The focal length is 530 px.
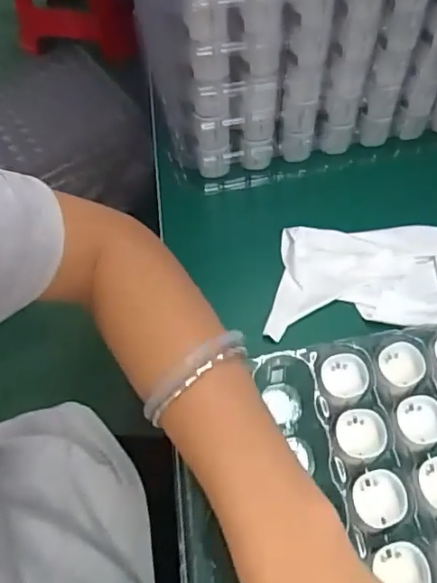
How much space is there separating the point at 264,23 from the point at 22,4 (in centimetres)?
151.2

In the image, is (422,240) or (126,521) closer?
(422,240)

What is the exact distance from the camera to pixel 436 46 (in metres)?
0.401

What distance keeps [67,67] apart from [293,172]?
995mm

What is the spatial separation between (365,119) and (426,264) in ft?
0.484

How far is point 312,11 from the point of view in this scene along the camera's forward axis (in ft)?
1.133

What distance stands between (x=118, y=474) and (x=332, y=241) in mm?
266

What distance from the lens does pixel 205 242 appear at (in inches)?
22.18

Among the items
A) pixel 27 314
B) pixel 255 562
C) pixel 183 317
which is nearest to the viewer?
pixel 255 562

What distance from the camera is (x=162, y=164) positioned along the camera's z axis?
0.528 metres

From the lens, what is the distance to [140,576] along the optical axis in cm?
45.7

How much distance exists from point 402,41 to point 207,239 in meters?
0.273

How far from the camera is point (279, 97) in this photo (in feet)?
1.321

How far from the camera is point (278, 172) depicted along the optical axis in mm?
474

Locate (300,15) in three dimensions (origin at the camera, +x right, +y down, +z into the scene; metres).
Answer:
(0.058, -0.199, 0.357)

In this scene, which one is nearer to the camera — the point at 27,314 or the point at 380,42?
the point at 380,42

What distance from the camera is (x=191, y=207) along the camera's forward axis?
540 mm

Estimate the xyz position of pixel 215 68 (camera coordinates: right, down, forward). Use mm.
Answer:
(-3, -170, 389)

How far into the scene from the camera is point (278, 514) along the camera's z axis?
26.3cm

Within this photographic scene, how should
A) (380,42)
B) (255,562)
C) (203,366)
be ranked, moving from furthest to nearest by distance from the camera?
(380,42) > (203,366) > (255,562)

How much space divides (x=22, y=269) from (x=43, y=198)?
0.158ft

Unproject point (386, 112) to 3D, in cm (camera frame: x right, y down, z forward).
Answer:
(15.4, -16.4, 46.0)

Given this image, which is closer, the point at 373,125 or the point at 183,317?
the point at 183,317
